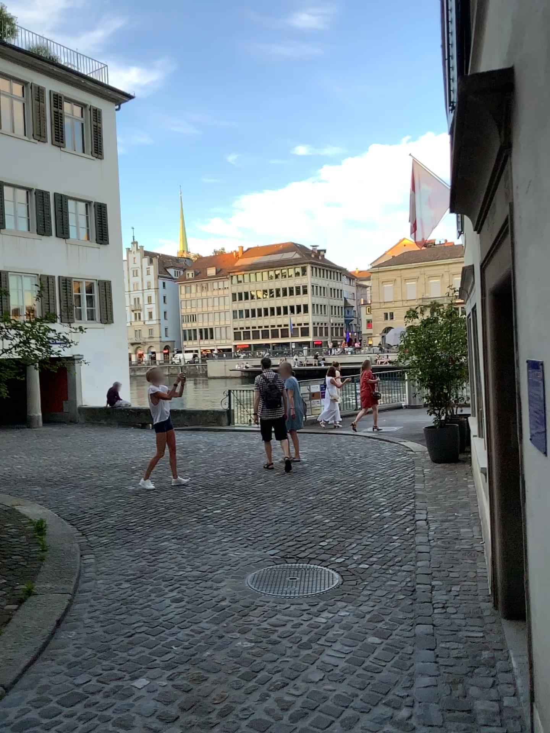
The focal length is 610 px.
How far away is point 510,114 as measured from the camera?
2.05 metres

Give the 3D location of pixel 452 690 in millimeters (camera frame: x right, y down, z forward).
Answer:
(864, 1603, 2957)

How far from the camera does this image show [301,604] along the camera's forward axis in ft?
13.1

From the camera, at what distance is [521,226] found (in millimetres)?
2049

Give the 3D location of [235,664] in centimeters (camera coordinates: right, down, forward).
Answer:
(-21, 161, 323)

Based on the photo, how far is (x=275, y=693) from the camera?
2.96 m

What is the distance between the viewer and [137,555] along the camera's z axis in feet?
16.3

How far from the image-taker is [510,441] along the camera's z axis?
3547 mm

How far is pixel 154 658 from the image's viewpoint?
3.30 meters

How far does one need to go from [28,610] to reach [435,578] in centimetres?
275

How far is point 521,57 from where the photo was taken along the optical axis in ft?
5.82

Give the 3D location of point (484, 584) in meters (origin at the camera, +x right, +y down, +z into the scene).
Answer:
(1.46, 1.57, 4.25)

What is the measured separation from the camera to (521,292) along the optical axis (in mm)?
2072

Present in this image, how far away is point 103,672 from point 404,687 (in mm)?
1525
